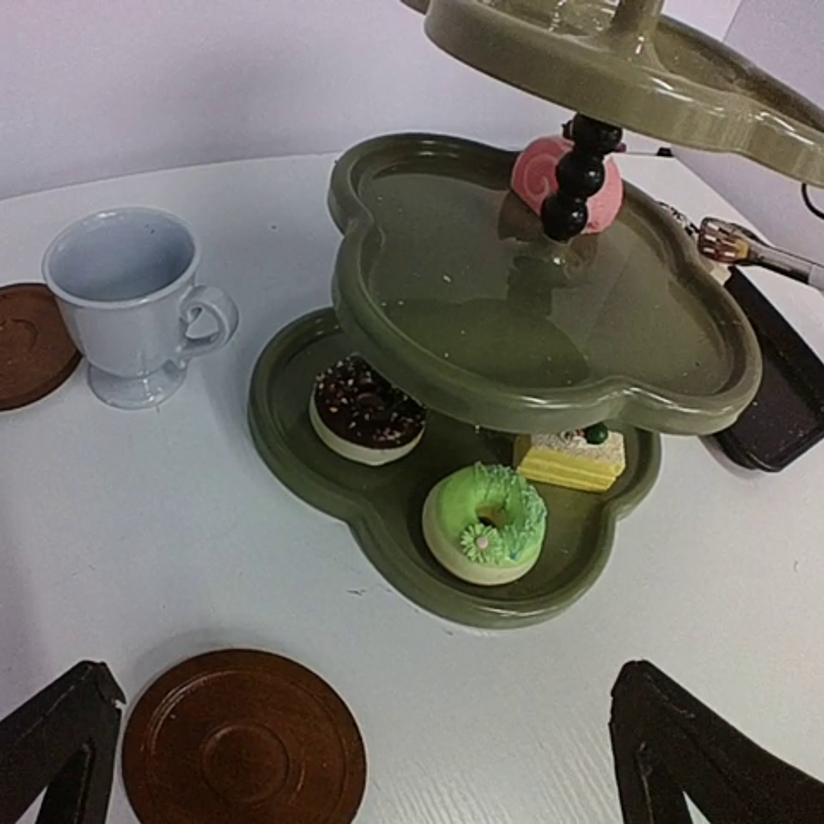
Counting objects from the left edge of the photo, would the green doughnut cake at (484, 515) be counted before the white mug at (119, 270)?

no

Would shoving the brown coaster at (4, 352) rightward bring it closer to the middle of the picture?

yes

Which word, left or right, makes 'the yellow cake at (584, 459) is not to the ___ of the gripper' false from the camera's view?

right

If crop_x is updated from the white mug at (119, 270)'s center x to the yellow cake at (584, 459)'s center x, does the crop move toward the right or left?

right

